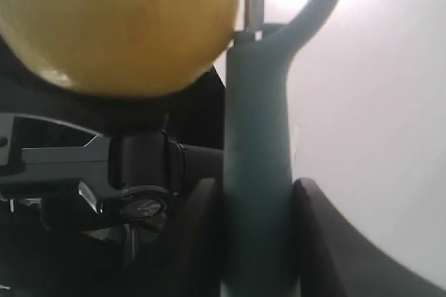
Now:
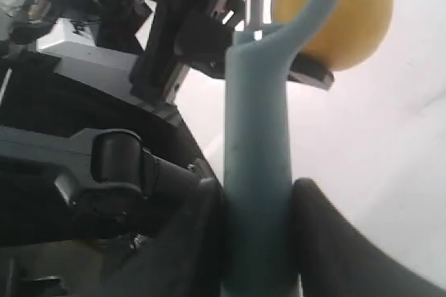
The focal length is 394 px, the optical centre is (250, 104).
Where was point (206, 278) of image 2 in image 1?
on the gripper
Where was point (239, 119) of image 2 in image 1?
moved
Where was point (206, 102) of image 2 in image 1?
hidden
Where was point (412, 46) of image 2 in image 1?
out of view
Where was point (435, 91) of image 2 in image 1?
out of view
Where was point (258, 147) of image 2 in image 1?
moved
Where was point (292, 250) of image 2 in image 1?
on the gripper
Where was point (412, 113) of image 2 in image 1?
out of view
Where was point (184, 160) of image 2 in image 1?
hidden
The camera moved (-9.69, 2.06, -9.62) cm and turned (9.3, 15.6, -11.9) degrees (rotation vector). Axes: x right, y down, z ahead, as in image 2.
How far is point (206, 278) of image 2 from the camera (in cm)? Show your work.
Same point in image 1: it moves with the camera, so can't triangulate
Depth by eye ≈ 8.7 cm
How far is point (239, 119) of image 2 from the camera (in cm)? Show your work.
Same point in image 1: it moved, so can't triangulate
Depth by eye ≈ 10.9 cm
